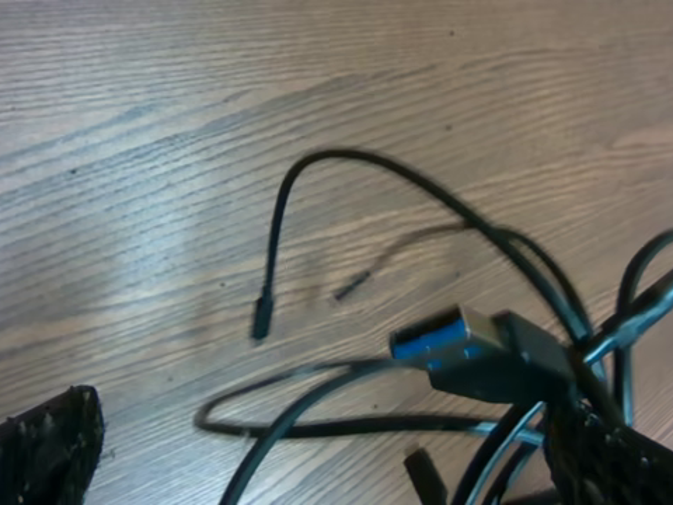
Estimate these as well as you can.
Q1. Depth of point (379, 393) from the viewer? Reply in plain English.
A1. The scene depth at point (379, 393) is 15.4 inches.

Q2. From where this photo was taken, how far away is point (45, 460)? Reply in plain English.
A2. Measured from the camera, point (45, 460) is 3.0 inches away.

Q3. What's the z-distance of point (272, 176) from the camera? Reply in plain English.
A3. Measured from the camera, point (272, 176) is 13.9 inches away.

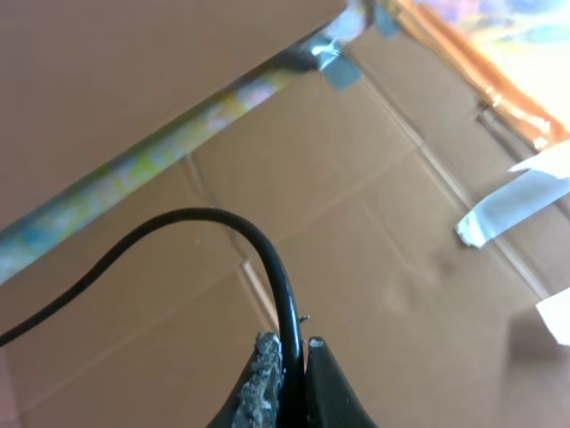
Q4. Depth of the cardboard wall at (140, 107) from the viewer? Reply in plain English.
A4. The scene depth at the cardboard wall at (140, 107) is 21.3 inches.

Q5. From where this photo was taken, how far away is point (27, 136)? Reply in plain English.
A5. Measured from the camera, point (27, 136) is 19.5 inches away.

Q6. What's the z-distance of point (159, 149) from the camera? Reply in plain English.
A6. Measured from the camera, point (159, 149) is 24.8 inches away.

